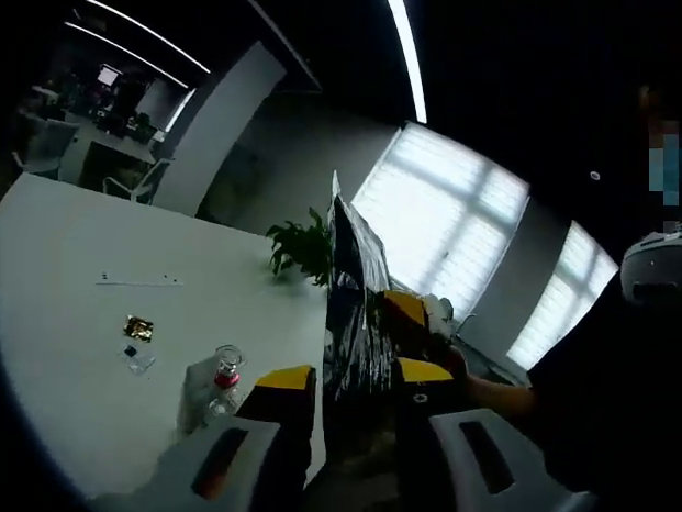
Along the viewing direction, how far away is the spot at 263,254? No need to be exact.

Roughly 127 cm.

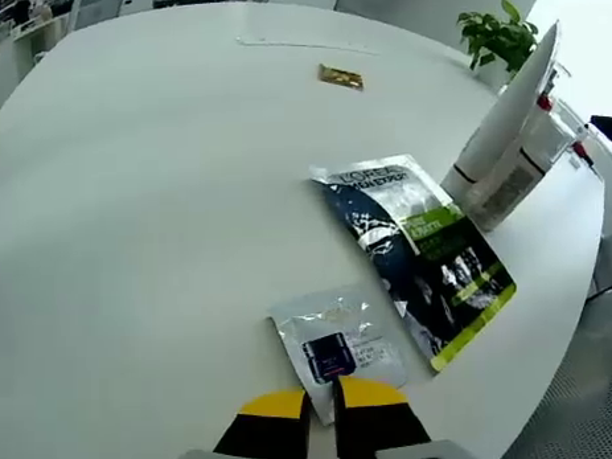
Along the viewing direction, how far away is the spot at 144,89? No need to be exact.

Roughly 25 cm.

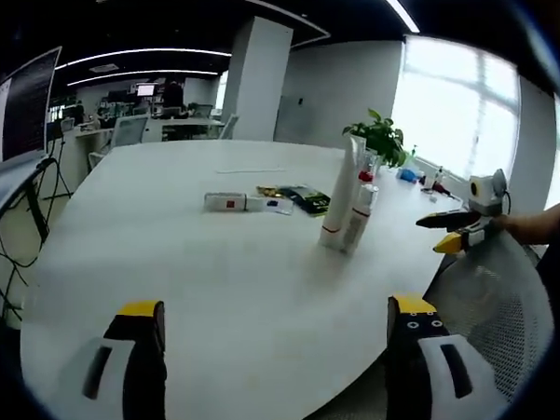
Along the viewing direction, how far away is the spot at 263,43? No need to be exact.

Roughly 221 cm.

